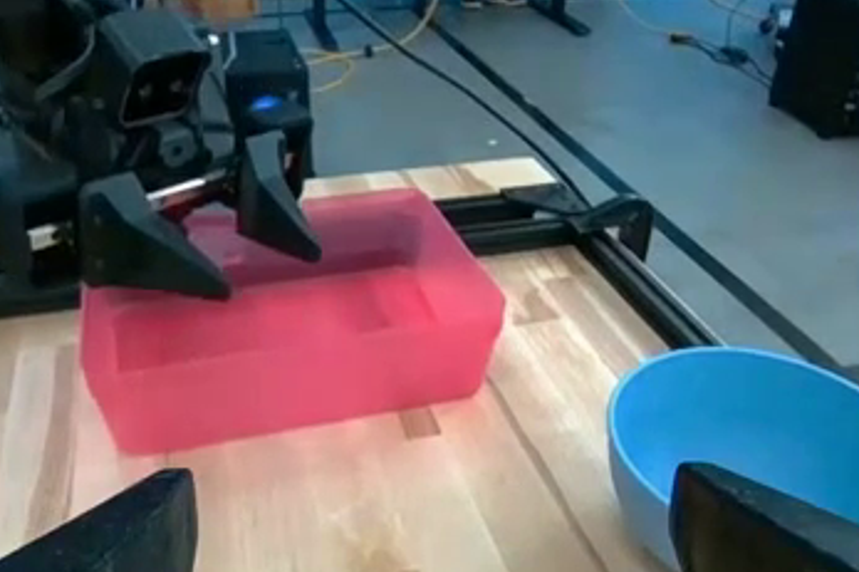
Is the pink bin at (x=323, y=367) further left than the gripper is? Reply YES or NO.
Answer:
YES.
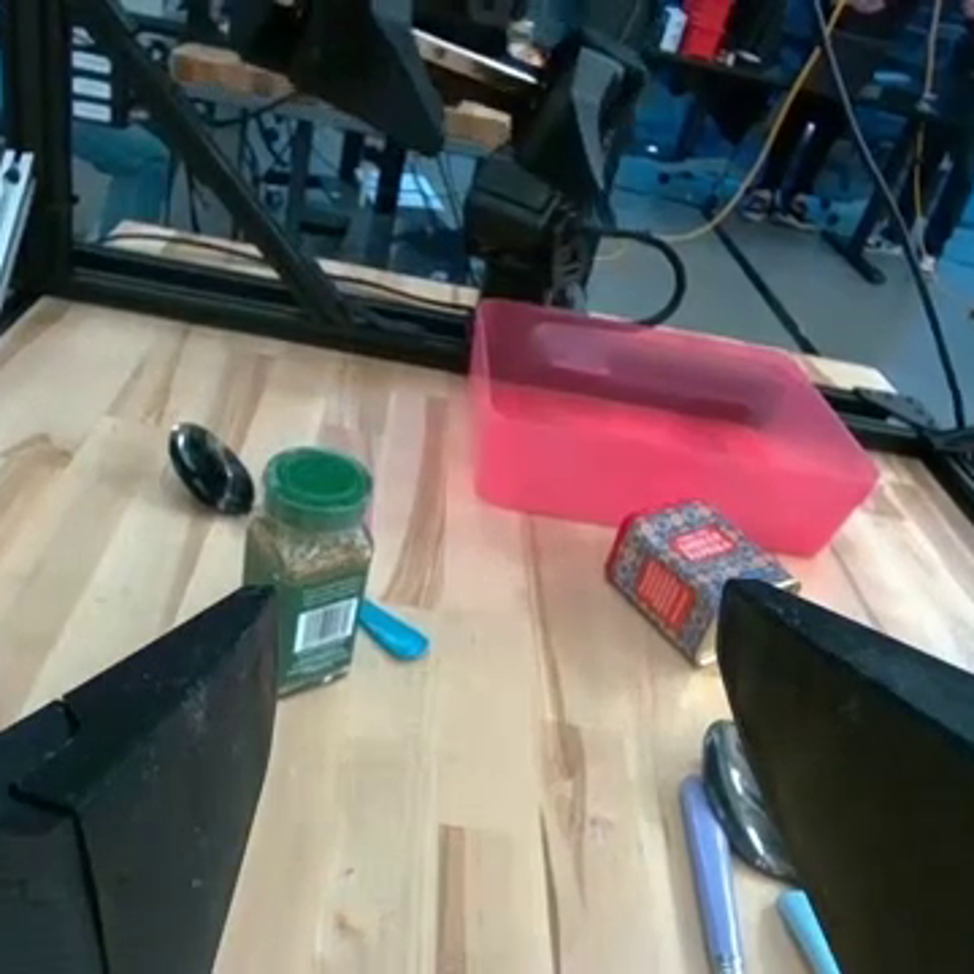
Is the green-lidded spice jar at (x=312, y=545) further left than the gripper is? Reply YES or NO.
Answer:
YES.
